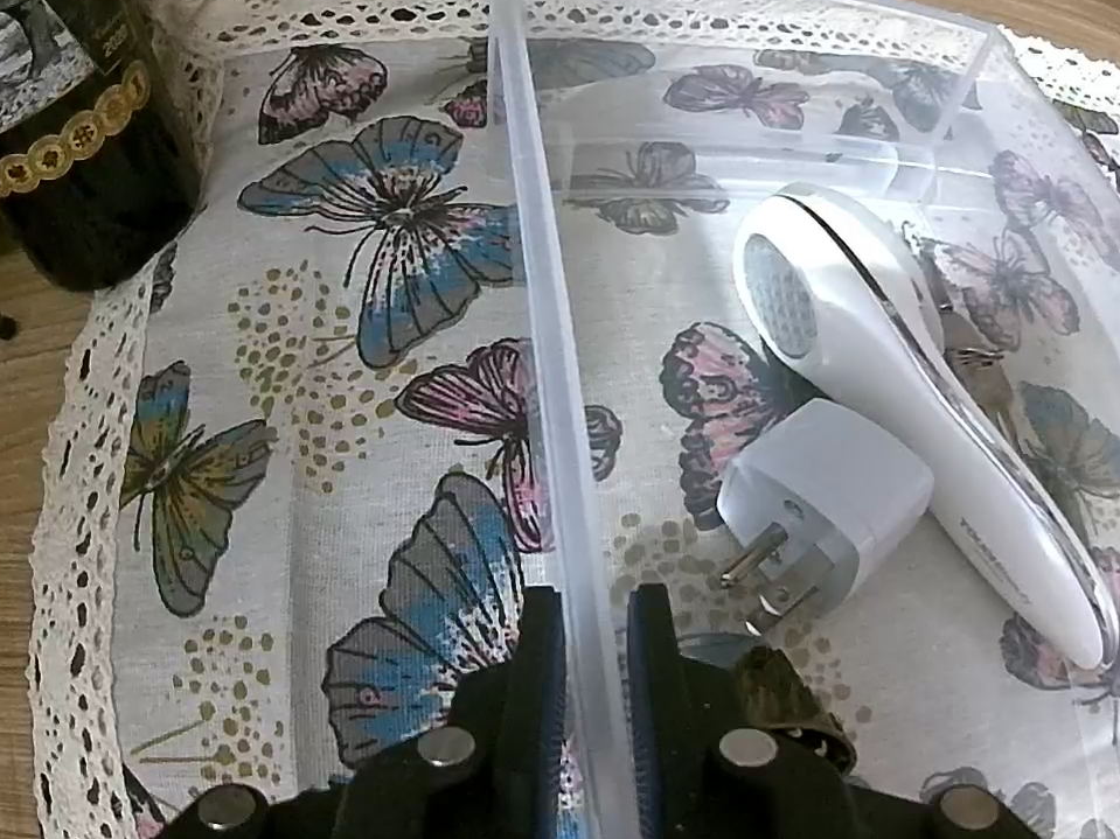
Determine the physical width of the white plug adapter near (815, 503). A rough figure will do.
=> Looks like 2 inches.
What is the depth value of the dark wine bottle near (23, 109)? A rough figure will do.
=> The dark wine bottle near (23, 109) sits about 5 inches away.
